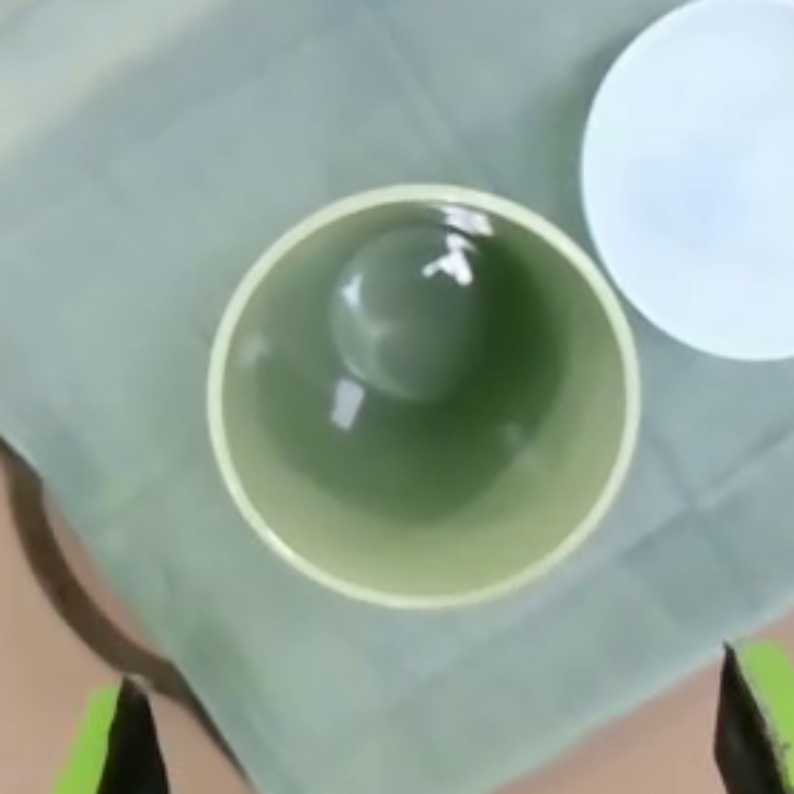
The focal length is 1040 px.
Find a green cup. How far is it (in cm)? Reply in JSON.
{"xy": [422, 360], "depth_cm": 33.7}
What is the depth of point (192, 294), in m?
0.363
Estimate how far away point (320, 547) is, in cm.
21.9
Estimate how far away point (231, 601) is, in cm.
37.9
